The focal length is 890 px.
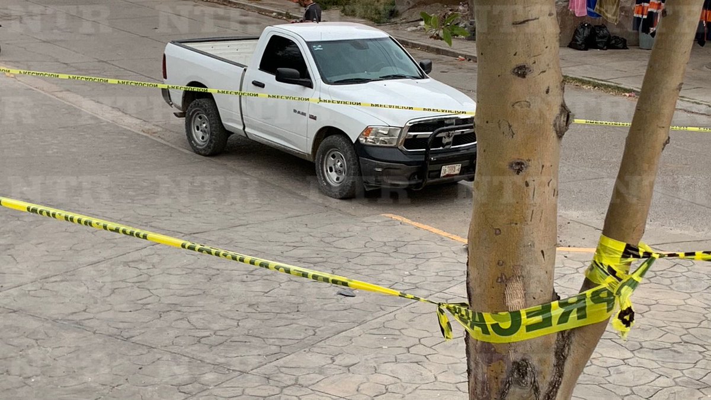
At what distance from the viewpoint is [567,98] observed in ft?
53.1

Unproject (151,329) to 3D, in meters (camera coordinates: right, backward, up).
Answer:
(-1.53, -6.71, -0.98)

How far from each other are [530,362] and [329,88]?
693 centimetres

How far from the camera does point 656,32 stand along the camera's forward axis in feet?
11.6

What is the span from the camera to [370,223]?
9.32 metres

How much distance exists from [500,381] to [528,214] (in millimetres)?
728

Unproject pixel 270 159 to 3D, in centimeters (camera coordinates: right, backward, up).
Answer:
(-115, -1209, 55)

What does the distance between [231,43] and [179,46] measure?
95 centimetres

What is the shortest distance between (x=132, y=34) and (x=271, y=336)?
54.0 ft

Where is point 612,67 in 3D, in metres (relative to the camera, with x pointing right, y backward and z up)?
(5.29, -18.31, 2.71)

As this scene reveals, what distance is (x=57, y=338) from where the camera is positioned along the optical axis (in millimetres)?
6570

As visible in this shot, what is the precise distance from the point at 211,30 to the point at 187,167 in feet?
38.3

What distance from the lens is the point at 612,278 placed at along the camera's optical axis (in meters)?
3.74

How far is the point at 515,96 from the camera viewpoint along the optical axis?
3.27 m

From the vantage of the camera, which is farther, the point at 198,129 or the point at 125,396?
the point at 198,129

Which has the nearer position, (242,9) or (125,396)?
(125,396)

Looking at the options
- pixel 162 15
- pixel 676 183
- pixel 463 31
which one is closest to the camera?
pixel 463 31

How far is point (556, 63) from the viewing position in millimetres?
3338

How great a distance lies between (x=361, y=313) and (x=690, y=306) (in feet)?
8.71

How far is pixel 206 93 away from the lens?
1174 centimetres

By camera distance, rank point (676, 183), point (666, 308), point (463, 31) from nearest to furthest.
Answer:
point (463, 31), point (666, 308), point (676, 183)

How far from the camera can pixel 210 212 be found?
31.6 ft

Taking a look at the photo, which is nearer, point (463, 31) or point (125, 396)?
point (463, 31)
